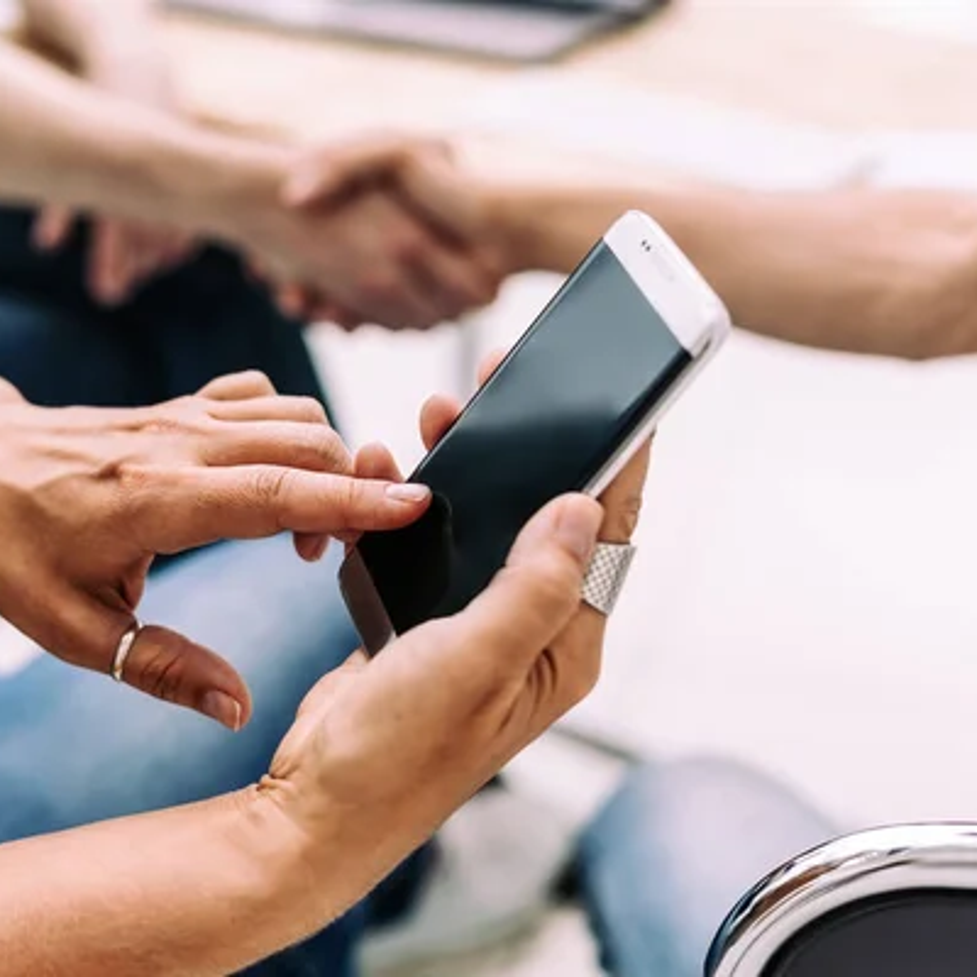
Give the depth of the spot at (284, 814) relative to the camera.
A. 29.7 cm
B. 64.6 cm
B
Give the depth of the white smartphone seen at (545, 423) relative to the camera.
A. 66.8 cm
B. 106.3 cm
A
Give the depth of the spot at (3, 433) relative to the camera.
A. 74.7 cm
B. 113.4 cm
A
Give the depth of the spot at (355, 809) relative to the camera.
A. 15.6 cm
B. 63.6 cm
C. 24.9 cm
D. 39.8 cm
B
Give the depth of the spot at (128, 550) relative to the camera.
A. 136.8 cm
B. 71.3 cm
B
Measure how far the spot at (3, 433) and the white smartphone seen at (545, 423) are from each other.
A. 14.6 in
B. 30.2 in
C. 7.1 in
C
